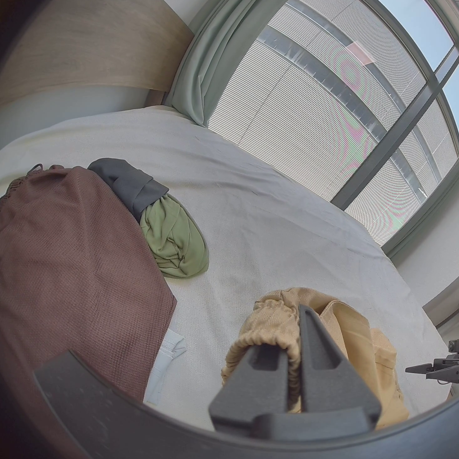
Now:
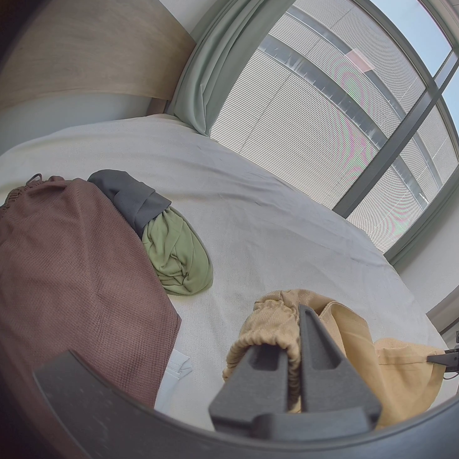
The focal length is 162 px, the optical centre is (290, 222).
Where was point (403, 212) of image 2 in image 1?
[401, 206]
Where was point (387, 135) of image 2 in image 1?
[386, 128]
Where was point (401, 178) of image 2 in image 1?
[400, 172]
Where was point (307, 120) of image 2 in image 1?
[306, 112]
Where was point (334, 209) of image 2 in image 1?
[332, 201]
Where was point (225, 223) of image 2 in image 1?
[222, 211]
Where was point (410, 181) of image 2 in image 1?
[409, 176]
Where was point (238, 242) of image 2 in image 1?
[235, 229]
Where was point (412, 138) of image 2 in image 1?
[412, 132]
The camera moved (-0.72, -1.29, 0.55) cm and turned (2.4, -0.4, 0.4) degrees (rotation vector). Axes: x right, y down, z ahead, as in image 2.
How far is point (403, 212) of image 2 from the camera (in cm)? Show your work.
Same point in image 1: (401, 206)
Lens distortion: too large to triangulate
Estimated depth ≈ 161.8 cm
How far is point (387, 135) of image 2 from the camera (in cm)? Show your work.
Same point in image 1: (386, 128)
Lens distortion: too large to triangulate
Estimated depth ≈ 123.7 cm
